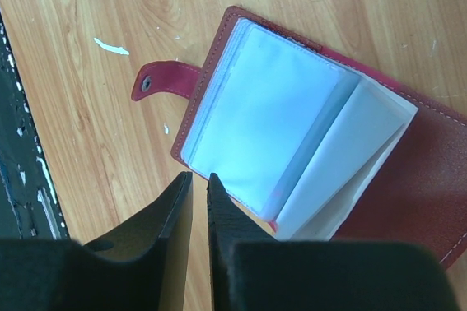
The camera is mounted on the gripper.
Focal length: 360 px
Q1. Should the hand be moved left or right to match up with the card holder located at column 455, row 169? Answer in a sentence.
A1. In the photo, the card holder located at column 455, row 169 is found to the right of the gripper.

Q2. What distance along the pointing axis separates the jaws from the card holder located at column 455, row 169? Answer in a sentence.
A2. Ignoring sideways offset, the card holder located at column 455, row 169 is ahead of the fingertips along the approach axis by 0.8 centimeters.

